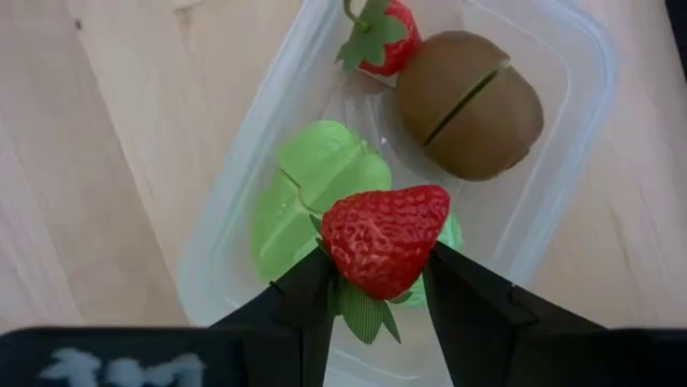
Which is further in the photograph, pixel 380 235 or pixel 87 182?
pixel 87 182

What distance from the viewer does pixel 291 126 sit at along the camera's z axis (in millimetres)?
178

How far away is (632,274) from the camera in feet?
0.642

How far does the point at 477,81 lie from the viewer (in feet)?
0.446

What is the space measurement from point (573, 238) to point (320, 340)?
17.6 centimetres

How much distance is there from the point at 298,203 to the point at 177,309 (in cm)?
9.2

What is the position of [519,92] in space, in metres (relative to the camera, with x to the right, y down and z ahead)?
(0.070, -0.041, 0.138)

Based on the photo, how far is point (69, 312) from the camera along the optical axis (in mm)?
172

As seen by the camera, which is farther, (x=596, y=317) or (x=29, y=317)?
(x=596, y=317)

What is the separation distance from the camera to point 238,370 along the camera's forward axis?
0.117 feet

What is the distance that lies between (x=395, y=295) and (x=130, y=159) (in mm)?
151

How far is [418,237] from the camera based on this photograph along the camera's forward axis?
8.8 cm

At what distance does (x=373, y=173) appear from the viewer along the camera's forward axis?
0.472ft

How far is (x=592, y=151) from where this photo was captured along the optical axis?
0.192 meters

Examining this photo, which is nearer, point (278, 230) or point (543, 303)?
point (543, 303)

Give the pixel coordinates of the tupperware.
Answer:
[558,161]

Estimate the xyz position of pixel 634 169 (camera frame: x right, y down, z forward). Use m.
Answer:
(0.164, -0.015, 0.194)

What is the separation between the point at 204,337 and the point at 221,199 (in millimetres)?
150

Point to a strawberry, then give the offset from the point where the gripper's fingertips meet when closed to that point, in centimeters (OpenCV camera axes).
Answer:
[383, 239], offset (-0.1, -0.8, -2.2)
